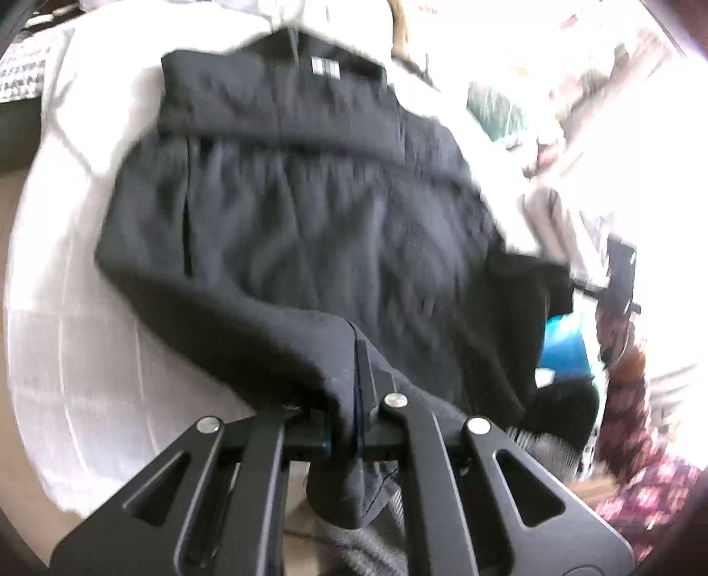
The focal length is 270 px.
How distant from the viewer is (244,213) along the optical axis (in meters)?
0.227

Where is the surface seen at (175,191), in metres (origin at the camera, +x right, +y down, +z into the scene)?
(-0.144, -0.079, 0.190)

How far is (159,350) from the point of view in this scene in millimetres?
153

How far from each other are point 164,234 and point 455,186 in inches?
19.13

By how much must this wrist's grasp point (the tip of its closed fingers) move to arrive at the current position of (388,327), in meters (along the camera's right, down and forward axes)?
(0.042, 0.007, 0.132)

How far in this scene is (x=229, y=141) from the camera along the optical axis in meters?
0.246

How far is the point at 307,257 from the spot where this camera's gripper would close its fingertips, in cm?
13.0

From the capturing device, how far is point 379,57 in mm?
508

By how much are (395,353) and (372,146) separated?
0.291 metres

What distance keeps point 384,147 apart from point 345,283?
0.253m

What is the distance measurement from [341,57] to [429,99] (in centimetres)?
40.2

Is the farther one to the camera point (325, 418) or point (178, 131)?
point (178, 131)

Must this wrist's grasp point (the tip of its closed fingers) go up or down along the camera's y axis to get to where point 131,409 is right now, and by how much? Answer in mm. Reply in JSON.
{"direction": "down", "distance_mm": 48}

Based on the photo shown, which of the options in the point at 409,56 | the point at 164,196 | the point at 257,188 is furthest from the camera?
the point at 409,56

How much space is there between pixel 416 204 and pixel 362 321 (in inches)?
8.42

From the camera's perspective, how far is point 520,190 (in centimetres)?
73.2

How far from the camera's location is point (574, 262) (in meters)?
0.547

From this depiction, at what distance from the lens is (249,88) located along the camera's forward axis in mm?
290

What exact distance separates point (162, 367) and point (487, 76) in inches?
53.30

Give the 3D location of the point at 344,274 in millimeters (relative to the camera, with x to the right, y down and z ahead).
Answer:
(-1, -10, 256)

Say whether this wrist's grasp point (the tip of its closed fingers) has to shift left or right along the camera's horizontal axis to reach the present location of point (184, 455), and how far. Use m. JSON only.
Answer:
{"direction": "left", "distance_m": 0.040}

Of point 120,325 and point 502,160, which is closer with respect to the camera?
point 120,325

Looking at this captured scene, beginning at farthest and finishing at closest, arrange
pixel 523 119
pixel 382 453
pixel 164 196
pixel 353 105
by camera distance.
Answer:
pixel 523 119
pixel 353 105
pixel 164 196
pixel 382 453

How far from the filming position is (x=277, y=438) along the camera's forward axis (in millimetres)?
60

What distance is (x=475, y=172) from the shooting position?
22.58 inches

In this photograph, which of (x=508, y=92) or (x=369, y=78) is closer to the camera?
(x=369, y=78)

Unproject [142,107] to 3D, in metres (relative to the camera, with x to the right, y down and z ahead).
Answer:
(-0.232, -0.202, 0.196)
